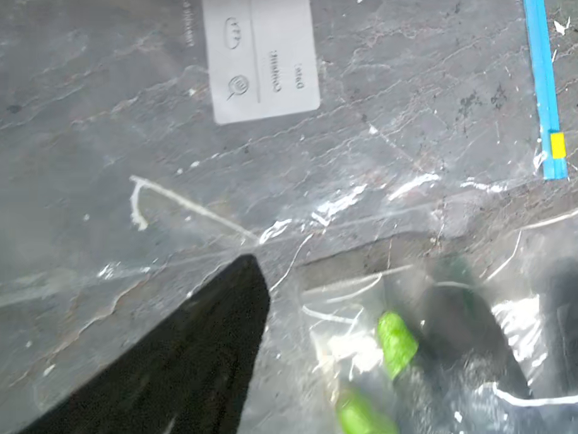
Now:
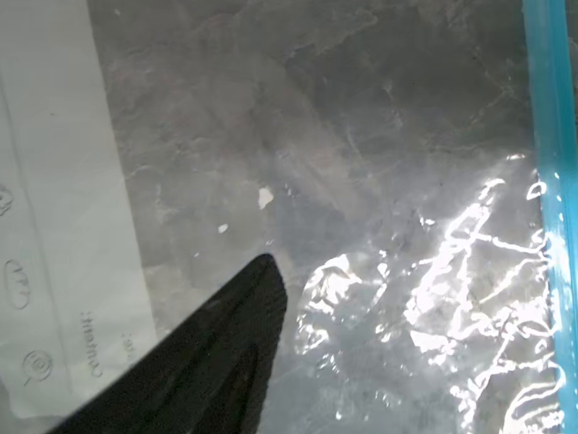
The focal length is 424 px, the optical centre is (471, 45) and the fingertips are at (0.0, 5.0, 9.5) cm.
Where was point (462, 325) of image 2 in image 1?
[486, 54]
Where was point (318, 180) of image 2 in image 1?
out of view
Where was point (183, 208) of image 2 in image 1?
out of view
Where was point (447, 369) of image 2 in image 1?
[478, 80]
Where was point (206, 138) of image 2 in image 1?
out of view
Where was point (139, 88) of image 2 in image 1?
out of view
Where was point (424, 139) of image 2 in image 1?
out of view
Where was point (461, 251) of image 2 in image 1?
[484, 13]
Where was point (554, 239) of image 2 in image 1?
[528, 6]
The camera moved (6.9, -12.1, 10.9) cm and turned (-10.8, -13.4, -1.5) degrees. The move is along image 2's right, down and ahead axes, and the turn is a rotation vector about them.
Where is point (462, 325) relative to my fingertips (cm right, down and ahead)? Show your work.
In image 1: (486, 54)
Lens distortion: small
Without the rotation = (486, 54) rotated by (10.8, 13.4, 1.5) degrees = (590, -26)
Shift in y = -26 - 325 = -351 px
Pixels from centre = -26 - 45 = -71 px
Depth = (focal length * move down - pixels from centre * move ahead) / shift = (424 * (-12.1) - (-71) * 10.9) / (-351) = (-5130.4 - (-773.9)) / (-351) = -4356.5 / (-351) = 12.4 cm
Right of the camera ≈ -0.3 cm
Down from the camera ≈ 7.7 cm
Offset = (right, down, depth) - fingertips = (-0.3, 7.7, 12.4) - (0.0, 5.0, 9.5) = (-0.3, 2.7, 2.9) cm
Would closing now pinch that exact spot? no
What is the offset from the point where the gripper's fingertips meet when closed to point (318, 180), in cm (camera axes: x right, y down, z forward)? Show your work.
In image 1: out of view, so can't triangulate
Depth ≈ 12.4 cm
Right of the camera ≈ -4.5 cm
Down from the camera ≈ 3.7 cm
Offset = (right, down, depth) - fingertips = (-4.5, 3.7, 12.4) - (0.0, 5.0, 9.5) = (-4.5, -1.3, 2.9) cm
Would closing now pinch that exact spot? no
